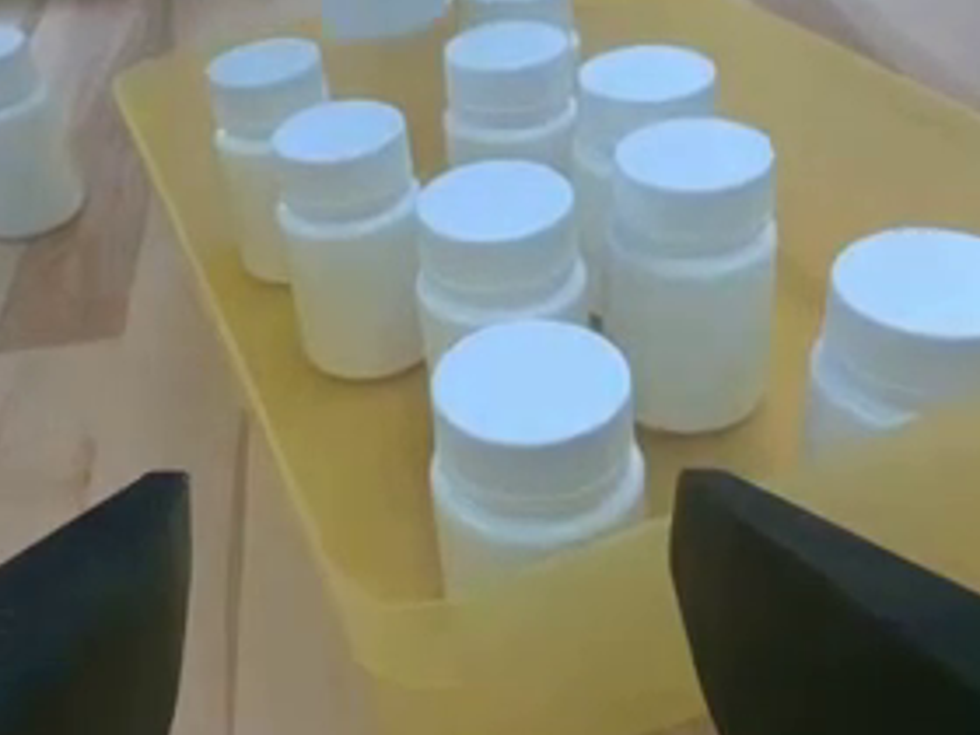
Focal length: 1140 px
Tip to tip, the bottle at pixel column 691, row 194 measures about 76 mm.
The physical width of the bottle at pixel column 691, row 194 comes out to 38 mm.
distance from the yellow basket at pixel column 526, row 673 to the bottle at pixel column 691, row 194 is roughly 114 mm
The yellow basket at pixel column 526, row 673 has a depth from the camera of 194 mm.
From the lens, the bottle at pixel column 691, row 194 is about 250 mm away.
